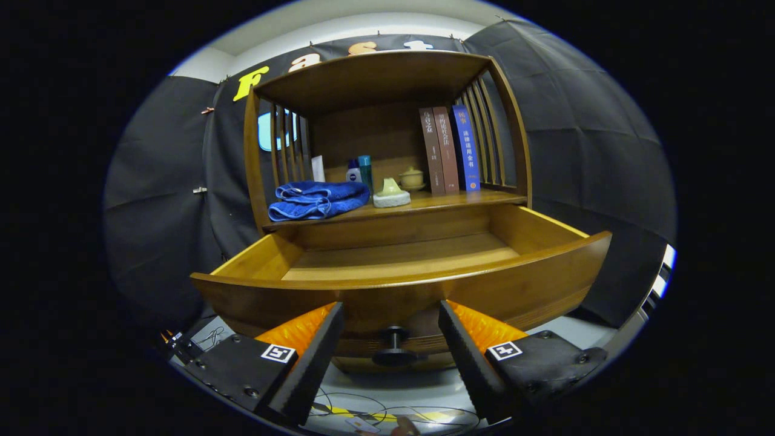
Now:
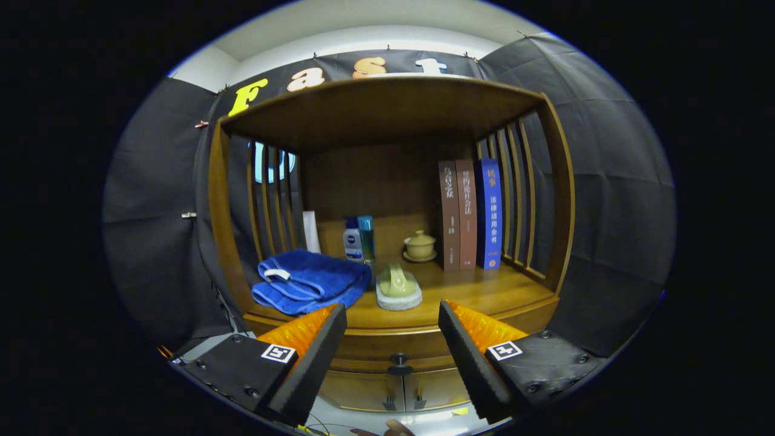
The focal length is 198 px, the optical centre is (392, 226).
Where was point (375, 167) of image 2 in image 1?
[371, 122]
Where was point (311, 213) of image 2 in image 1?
[319, 157]
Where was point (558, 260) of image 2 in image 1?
[522, 172]
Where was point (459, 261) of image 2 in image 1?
[444, 183]
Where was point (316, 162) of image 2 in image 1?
[322, 122]
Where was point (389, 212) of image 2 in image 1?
[385, 156]
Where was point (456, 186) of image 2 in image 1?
[434, 125]
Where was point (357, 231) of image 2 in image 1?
[358, 169]
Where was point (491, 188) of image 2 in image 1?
[462, 124]
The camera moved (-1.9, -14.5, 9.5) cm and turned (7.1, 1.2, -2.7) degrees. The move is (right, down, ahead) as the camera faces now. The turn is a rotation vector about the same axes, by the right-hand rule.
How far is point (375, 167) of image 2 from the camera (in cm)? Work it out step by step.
Same point in image 1: (371, 122)
Lens distortion: too large to triangulate
Depth by eye ≈ 54.8 cm
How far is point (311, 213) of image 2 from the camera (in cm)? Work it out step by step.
Same point in image 1: (319, 157)
Lens distortion: too large to triangulate
Depth by eye ≈ 47.7 cm
